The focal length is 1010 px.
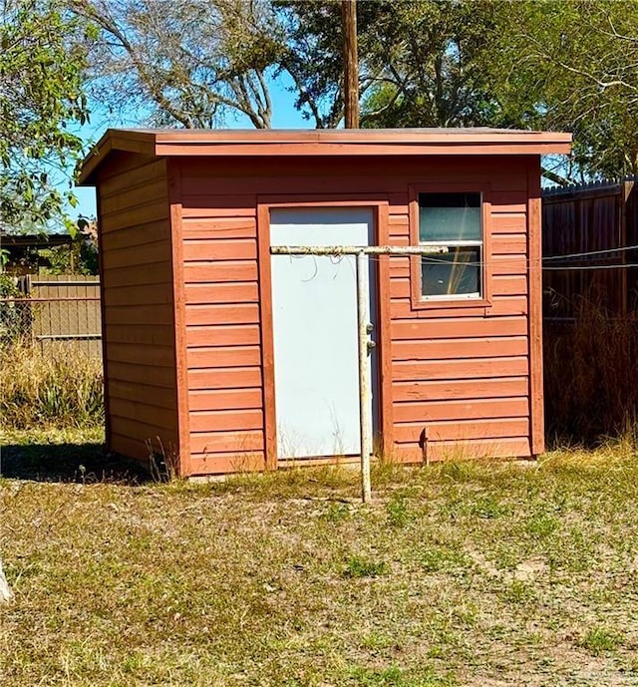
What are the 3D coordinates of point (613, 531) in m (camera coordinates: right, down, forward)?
(1.99, 1.27, 6.86)

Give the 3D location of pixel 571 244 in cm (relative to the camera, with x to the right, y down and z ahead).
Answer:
(298, -117, 1197)

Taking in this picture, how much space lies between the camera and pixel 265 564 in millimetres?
6195

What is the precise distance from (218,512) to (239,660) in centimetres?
303

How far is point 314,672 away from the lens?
14.7 feet

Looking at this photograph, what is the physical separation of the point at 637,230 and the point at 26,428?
774 centimetres

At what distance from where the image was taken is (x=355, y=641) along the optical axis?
4883 mm

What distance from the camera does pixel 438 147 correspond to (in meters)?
8.86

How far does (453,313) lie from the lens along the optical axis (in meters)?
9.20

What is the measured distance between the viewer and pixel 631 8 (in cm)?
2153

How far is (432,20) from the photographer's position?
1059 inches

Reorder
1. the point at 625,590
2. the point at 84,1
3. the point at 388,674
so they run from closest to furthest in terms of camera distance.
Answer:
the point at 388,674 → the point at 625,590 → the point at 84,1

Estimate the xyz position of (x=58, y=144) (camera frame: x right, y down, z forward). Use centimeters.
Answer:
(-140, -107, 545)

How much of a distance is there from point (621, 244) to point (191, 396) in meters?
5.21

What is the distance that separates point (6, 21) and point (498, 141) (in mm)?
4821

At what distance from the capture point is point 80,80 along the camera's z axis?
5664mm

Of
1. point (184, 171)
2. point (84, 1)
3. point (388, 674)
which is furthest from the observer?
point (84, 1)

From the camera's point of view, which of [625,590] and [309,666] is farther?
[625,590]

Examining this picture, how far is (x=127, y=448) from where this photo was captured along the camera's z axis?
33.5 ft

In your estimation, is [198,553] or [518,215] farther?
[518,215]

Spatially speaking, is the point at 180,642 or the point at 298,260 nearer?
the point at 180,642

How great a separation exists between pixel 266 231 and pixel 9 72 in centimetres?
370

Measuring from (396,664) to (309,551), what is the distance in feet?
6.48
